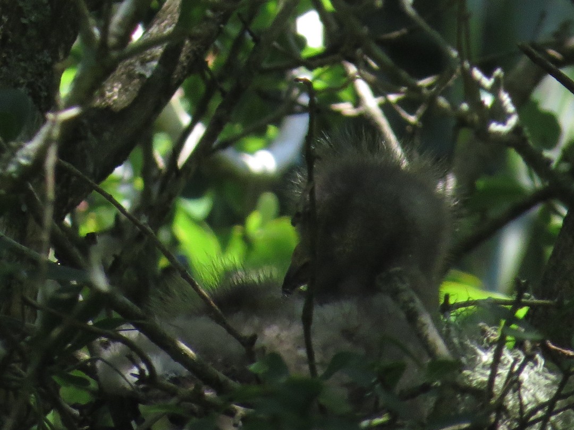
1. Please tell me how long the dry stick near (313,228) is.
6.0 inches
